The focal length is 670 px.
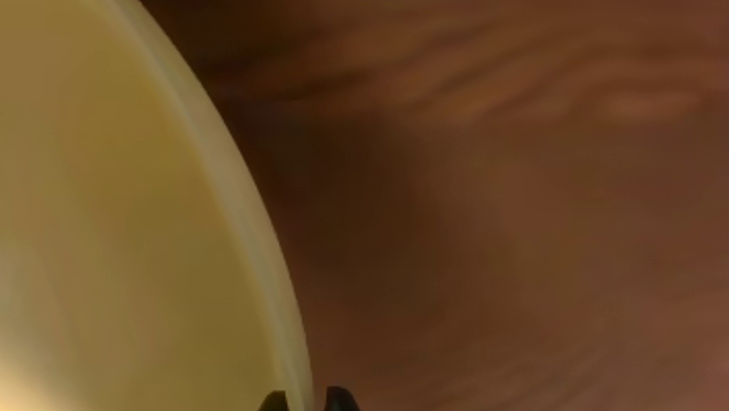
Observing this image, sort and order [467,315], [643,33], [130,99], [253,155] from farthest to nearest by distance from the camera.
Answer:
[643,33], [467,315], [253,155], [130,99]

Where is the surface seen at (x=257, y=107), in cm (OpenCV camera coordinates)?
(-4.7, -4.2, 28.7)

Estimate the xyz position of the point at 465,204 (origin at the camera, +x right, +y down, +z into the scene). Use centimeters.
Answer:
(5.1, -0.1, 34.9)

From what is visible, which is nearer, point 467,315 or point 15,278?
point 15,278

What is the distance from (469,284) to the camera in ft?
1.14

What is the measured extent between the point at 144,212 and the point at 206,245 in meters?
0.01

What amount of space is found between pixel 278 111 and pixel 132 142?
0.615 feet

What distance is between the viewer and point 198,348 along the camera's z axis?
0.374 ft

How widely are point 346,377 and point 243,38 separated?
159 millimetres

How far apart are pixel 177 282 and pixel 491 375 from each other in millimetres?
273

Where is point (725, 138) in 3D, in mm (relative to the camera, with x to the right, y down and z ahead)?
(243, -45, 475)

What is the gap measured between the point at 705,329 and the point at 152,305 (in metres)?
0.43

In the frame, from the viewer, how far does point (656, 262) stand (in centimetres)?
43.1

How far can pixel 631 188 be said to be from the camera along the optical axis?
0.42 meters

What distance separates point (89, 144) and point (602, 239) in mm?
350

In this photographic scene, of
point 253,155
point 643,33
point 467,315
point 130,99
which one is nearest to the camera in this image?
point 130,99

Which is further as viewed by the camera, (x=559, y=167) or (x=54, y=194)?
(x=559, y=167)

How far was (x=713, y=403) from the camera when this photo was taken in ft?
1.51

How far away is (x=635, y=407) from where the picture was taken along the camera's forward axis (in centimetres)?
41.7

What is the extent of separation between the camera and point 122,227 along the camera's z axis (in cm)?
11.3

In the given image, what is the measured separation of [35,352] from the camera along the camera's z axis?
5.01 inches

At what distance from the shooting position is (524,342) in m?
0.37

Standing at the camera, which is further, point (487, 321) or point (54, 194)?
point (487, 321)
